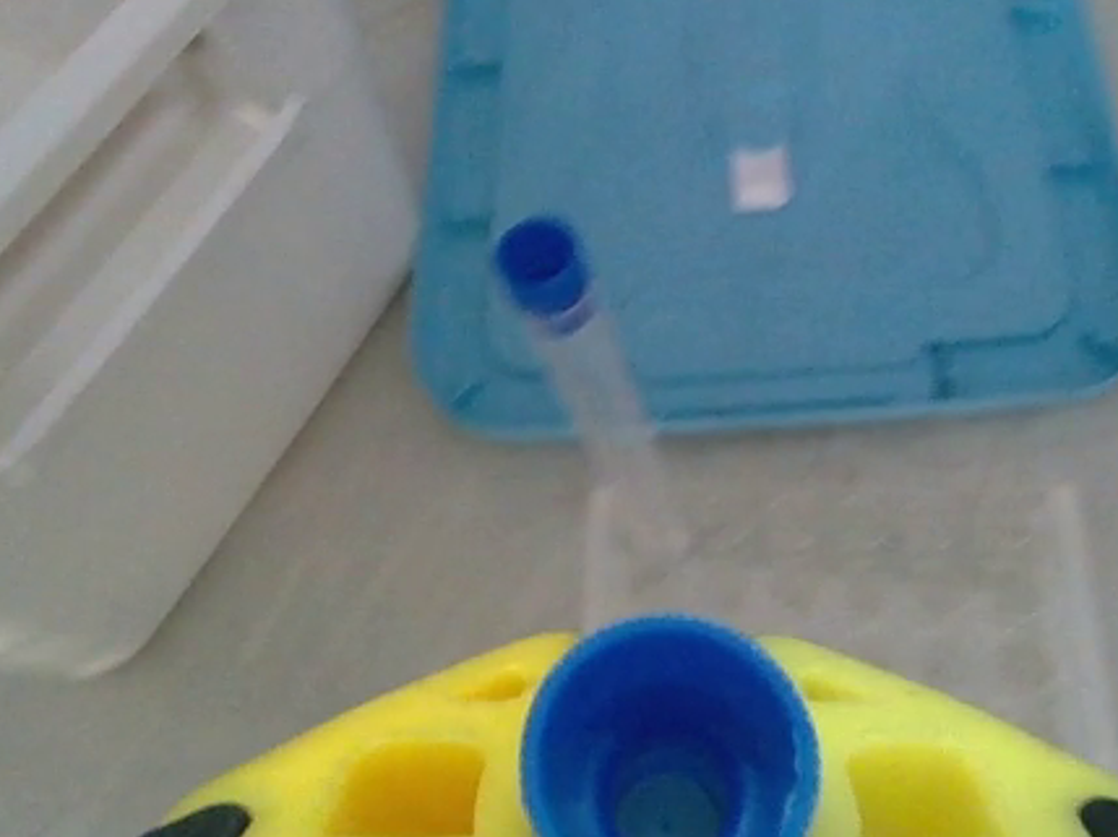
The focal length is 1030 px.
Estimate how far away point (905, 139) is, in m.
0.371
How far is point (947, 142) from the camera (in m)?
0.368
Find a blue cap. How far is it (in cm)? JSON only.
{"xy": [671, 749], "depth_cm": 6.9}
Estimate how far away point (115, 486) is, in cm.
27.1
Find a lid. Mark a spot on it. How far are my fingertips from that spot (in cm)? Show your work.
Where the fingertips would meet: pixel (661, 695), depth ≈ 9.3 cm
Lid: pixel (770, 43), depth ≈ 40.2 cm
Ahead = object depth - fingertip depth = 40.2 - 9.3 = 30.9 cm
Right of the fingertips ≈ 4.8 cm
Down from the fingertips ≈ -13.9 cm
Total distance = √(ahead² + right² + down²) = √(30.9² + 4.8² + (-13.9)²) = 34.2 cm
